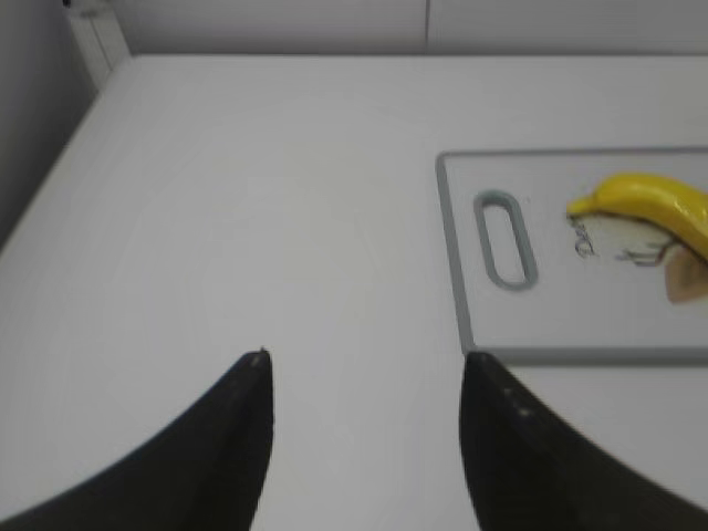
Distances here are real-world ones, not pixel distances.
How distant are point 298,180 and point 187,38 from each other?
308mm

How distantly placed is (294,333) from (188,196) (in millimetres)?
193

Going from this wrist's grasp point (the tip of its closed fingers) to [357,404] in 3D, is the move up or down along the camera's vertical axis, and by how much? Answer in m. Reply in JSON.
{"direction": "down", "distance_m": 0.073}

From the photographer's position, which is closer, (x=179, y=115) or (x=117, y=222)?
(x=117, y=222)

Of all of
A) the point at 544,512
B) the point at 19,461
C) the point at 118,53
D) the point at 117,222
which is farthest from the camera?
the point at 118,53

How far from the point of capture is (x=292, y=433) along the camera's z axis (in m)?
0.361

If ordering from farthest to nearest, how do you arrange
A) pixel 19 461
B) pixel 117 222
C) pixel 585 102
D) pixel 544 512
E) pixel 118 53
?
pixel 118 53 > pixel 585 102 > pixel 117 222 > pixel 19 461 > pixel 544 512

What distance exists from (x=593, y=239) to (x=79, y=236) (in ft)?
1.463

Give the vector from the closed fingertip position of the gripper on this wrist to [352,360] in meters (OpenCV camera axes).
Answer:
(-0.006, 0.048, 0.275)

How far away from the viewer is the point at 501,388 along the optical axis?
3.90 inches

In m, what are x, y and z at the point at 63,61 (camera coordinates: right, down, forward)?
(-0.350, -0.224, 0.653)

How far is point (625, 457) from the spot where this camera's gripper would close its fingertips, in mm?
293

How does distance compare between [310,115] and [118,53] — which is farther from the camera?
[118,53]

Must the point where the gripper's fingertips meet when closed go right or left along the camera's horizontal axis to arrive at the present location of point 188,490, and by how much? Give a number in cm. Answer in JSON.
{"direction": "left", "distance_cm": 2.3}

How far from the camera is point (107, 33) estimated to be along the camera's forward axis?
68.6cm

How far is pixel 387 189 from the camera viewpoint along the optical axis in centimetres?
51.2

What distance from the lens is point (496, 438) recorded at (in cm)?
9.4

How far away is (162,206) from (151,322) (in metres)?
0.132

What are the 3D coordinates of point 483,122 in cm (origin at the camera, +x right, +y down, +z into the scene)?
(13.3, -13.4, 57.5)

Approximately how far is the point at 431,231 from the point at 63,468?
0.322 metres

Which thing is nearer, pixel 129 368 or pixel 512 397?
pixel 512 397

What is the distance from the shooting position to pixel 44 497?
0.339 metres

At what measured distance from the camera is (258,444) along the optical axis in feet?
0.345

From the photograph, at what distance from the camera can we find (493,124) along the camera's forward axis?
0.571 metres

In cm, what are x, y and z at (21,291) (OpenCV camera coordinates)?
(-27.6, 3.4, 45.0)

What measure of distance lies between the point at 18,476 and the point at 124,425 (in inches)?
2.68

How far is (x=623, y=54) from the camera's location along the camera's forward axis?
667mm
